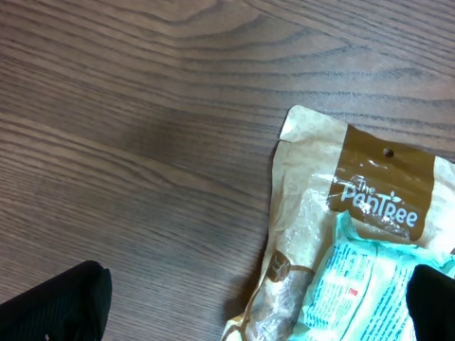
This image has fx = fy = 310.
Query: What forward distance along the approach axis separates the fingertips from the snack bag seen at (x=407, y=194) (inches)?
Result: Around 4.3 in forward.
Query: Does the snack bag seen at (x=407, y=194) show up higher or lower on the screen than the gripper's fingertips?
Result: In the 2D image, the snack bag seen at (x=407, y=194) appears higher than the gripper's fingertips.
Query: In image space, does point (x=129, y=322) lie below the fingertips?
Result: Yes.
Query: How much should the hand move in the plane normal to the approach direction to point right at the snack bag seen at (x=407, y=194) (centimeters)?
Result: The gripper should go 10.5 cm right and 3.4 cm down.
